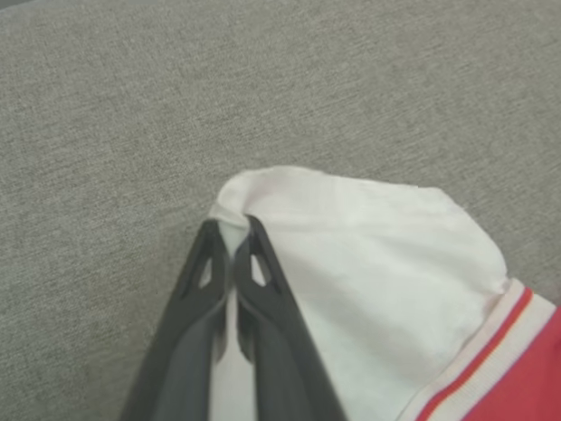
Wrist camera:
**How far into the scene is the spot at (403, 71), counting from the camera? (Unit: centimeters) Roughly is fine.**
20cm

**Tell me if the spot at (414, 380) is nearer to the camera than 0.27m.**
yep

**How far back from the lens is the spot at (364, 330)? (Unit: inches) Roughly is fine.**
6in

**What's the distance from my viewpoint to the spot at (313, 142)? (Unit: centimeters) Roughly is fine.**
18cm

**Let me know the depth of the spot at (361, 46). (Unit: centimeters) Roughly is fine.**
20cm

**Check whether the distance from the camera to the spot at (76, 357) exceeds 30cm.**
nope

